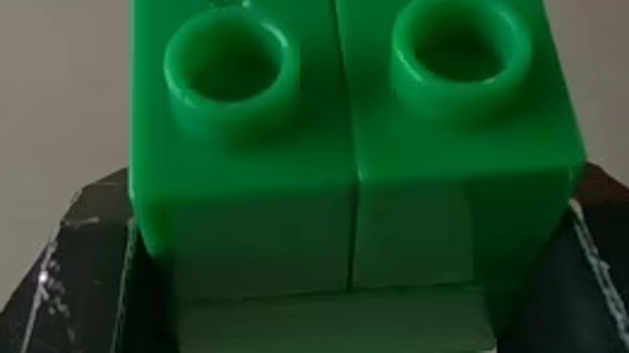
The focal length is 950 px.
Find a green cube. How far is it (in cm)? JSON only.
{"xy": [238, 109], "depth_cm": 7.0}
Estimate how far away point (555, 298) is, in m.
0.078
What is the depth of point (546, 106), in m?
0.072
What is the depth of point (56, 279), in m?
0.075
